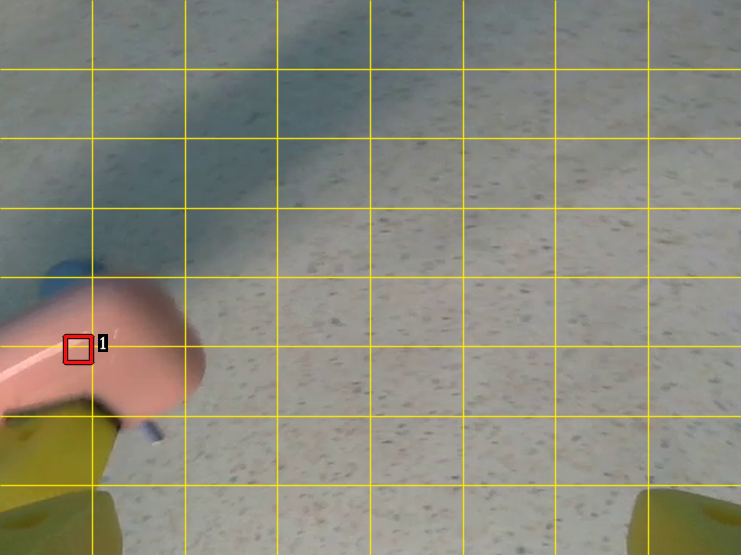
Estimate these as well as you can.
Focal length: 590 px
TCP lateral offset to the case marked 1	0.072 m to the left
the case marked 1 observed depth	0.143 m
